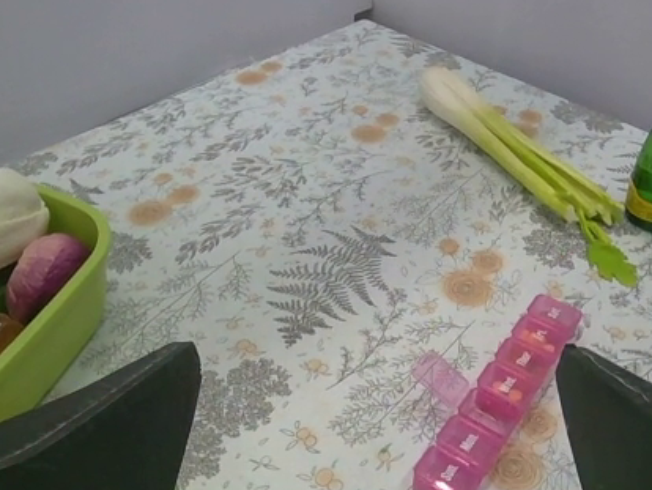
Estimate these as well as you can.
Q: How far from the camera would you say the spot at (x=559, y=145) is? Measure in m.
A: 0.699 metres or so.
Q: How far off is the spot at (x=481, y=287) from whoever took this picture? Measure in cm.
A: Close to 52.9 centimetres.
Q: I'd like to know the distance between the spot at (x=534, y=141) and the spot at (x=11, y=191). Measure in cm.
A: About 53.1 centimetres apart.
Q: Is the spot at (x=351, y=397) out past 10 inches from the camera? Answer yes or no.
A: yes
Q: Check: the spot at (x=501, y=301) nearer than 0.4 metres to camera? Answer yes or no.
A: no
